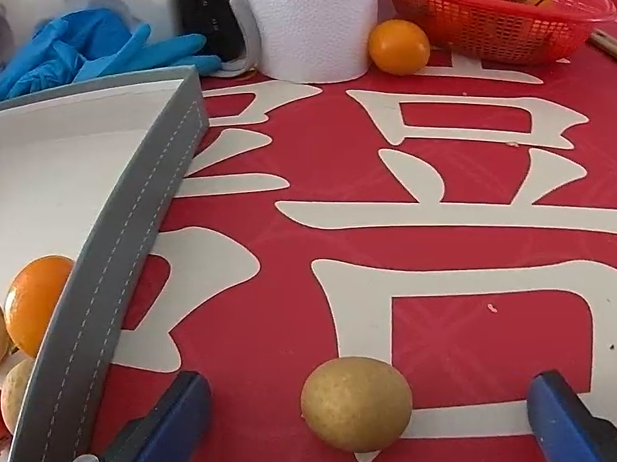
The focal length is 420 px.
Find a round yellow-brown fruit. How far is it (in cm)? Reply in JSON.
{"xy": [356, 404], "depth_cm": 9.3}
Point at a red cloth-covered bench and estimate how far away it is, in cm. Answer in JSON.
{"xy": [447, 220], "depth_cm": 15.6}
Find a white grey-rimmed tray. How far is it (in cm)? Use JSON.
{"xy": [133, 234], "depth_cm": 13.1}
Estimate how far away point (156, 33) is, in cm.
21.1
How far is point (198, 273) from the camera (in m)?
0.142
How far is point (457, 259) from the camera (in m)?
0.145
